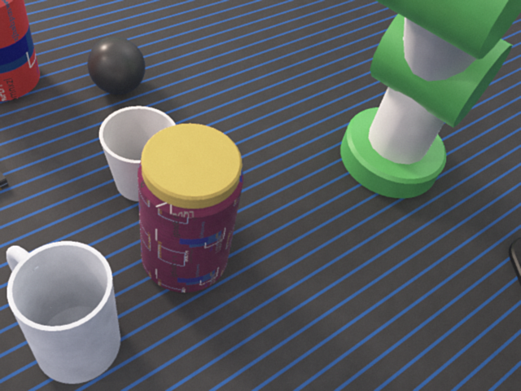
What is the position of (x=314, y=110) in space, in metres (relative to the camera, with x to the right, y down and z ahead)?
(0.070, -0.110, 0.701)

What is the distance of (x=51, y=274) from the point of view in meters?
0.435

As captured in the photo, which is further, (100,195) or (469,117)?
(469,117)

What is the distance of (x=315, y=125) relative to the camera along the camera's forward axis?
68.4cm

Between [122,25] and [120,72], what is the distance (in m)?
0.160

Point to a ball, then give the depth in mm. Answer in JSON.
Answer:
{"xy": [116, 65], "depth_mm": 615}

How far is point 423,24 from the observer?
1.326ft

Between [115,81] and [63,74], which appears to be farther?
[63,74]

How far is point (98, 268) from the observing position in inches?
16.71

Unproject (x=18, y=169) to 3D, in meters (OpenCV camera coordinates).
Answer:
(-0.257, -0.028, 0.577)

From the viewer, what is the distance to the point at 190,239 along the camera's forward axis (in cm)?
44.0

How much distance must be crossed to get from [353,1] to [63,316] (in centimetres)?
65.3

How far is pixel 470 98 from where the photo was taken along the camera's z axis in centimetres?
51.0

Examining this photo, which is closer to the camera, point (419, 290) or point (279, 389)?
point (279, 389)

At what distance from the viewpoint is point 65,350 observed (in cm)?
39.8

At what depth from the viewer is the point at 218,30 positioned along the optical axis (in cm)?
77.1

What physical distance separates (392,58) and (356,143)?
0.412ft

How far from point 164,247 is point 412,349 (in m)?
0.257
